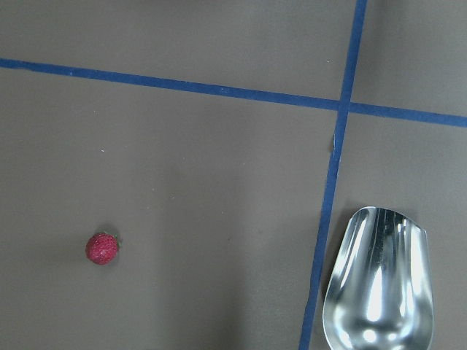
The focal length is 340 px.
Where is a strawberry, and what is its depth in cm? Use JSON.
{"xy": [103, 244], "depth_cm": 34.2}
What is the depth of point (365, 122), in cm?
33.1
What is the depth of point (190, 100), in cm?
34.8
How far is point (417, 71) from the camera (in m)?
0.324
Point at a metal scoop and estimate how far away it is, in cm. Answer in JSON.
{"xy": [378, 302], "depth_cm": 31.9}
